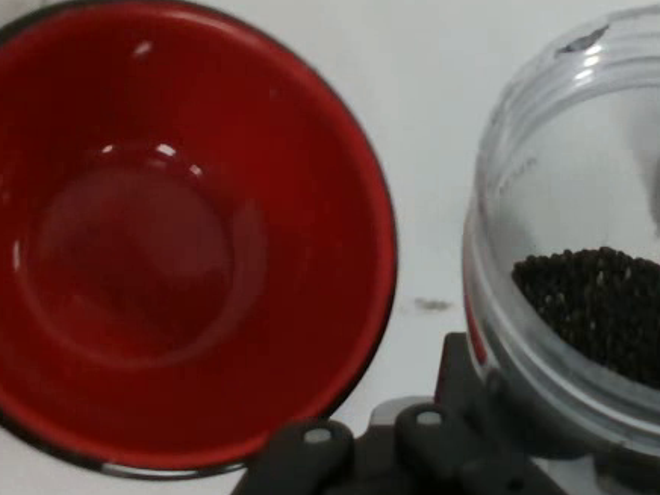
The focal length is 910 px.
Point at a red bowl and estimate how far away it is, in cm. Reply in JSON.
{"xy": [188, 229], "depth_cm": 35.0}
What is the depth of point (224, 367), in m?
0.340
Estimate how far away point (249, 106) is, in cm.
33.5
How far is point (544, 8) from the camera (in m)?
0.482
